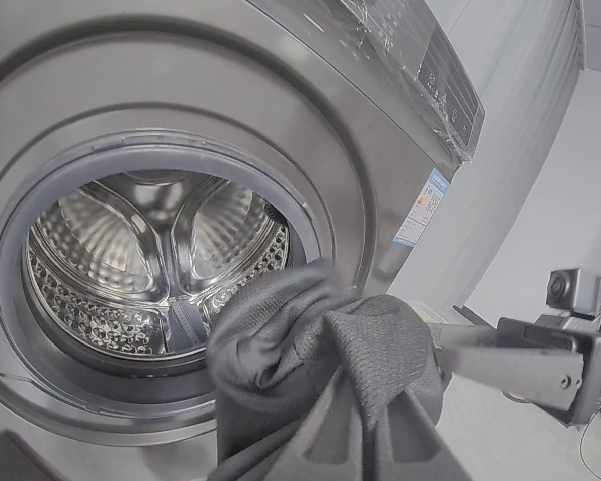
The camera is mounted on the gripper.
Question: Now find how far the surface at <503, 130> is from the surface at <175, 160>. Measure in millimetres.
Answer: about 1577 millimetres

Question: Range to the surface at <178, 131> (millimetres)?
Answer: about 165 millimetres

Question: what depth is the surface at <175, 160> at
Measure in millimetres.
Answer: about 168 millimetres

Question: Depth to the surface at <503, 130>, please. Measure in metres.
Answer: about 1.074 metres

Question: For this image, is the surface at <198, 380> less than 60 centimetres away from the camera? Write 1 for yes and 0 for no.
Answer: 1

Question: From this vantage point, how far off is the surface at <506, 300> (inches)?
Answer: about 71.9 inches

